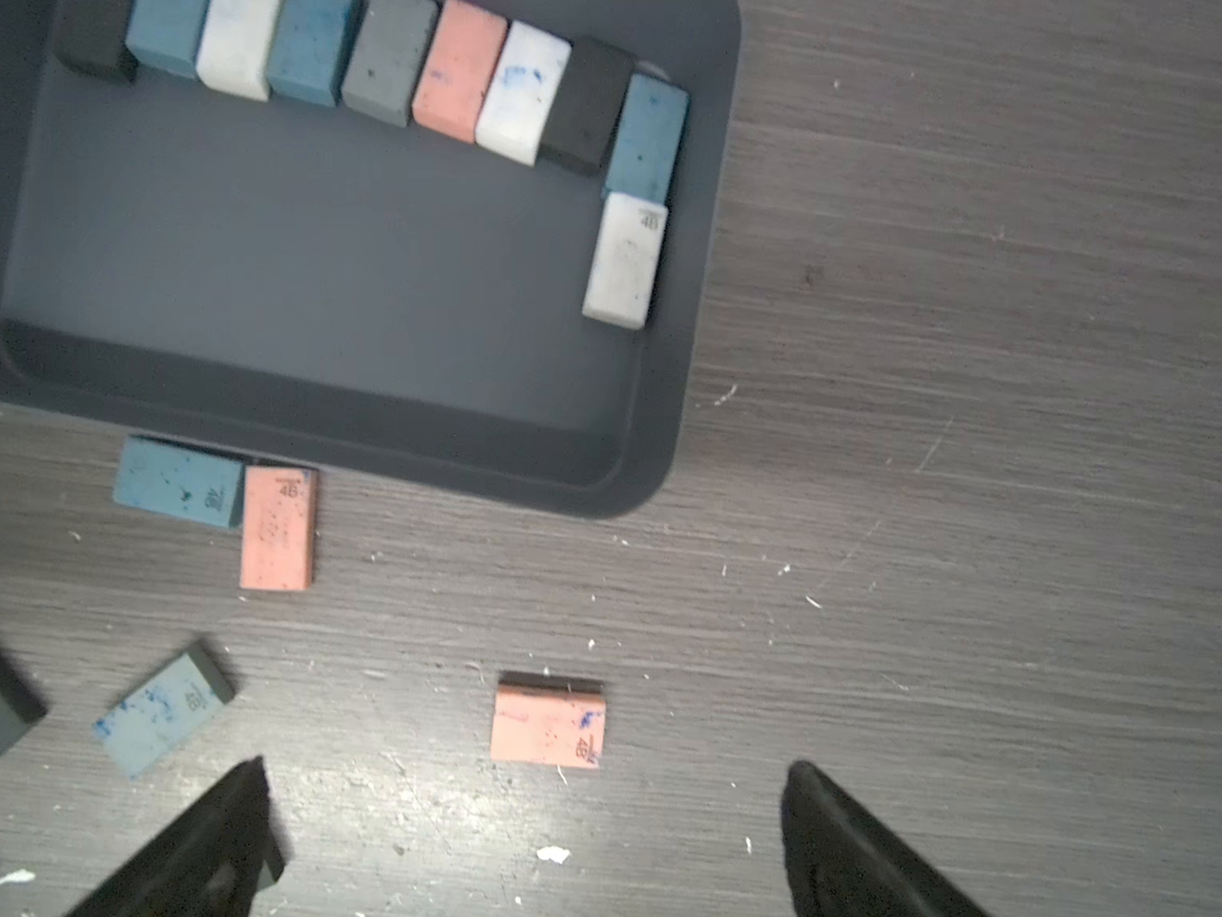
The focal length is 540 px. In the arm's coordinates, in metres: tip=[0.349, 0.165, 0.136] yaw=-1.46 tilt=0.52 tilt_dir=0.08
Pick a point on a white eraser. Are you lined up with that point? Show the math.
White eraser: at (532, 61)
Going straight down, the gripper lands at: (537, 629)
Gap right in the image: about -0.003 m
Gap up in the image: about 0.208 m
Image right, in the arm's axes = (cos(yaw), sin(yaw)) = (cos(-1.46), sin(-1.46)) = (0.111, -0.994)
Image up, in the arm's axes = (-sin(yaw), cos(yaw)) = (0.994, 0.111)
Move = gap right * image right + gap up * image up = -0.003 * (0.111, -0.994) + 0.208 * (0.994, 0.111) = (0.206, 0.026) m
New position = tip + move = (0.349, 0.165) + (0.206, 0.026) = (0.555, 0.191) m
Length of the move = sqrt(0.206^2 + 0.026^2) = 0.208 m
Lined up (within 0.02 m)? 0.208 >= 0.02, so no
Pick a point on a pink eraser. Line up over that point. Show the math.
Pink eraser: at (468, 34)
Going straight down, the gripper lands at: (537, 629)
Gap right in the image: about -0.028 m
Gap up in the image: about 0.216 m
Image right, in the arm's axes = (cos(yaw), sin(yaw)) = (cos(-1.46), sin(-1.46)) = (0.111, -0.994)
Image up, in the arm's axes = (-sin(yaw), cos(yaw)) = (0.994, 0.111)
Move = gap right * image right + gap up * image up = -0.028 * (0.111, -0.994) + 0.216 * (0.994, 0.111) = (0.212, 0.052) m
New position = tip + move = (0.349, 0.165) + (0.212, 0.052) = (0.561, 0.217) m
Length of the move = sqrt(0.212^2 + 0.052^2) = 0.218 m
Lined up to begin with (within 0.02 m)? 0.218 >= 0.02, so no
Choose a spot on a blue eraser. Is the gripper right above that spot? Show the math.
Blue eraser: at (654, 114)
Going straight down, the gripper lands at: (537, 629)
Gap right in the image: about 0.044 m
Gap up in the image: about 0.190 m
Image right, in the arm's axes = (cos(yaw), sin(yaw)) = (cos(-1.46), sin(-1.46)) = (0.111, -0.994)
Image up, in the arm's axes = (-sin(yaw), cos(yaw)) = (0.994, 0.111)
Move = gap right * image right + gap up * image up = 0.044 * (0.111, -0.994) + 0.190 * (0.994, 0.111) = (0.194, -0.023) m
New position = tip + move = (0.349, 0.165) + (0.194, -0.023) = (0.543, 0.142) m
Length of the move = sqrt(0.194^2 + (-0.023)^2) = 0.195 m
Lined up (within 0.02 m)? 0.195 >= 0.02, so no
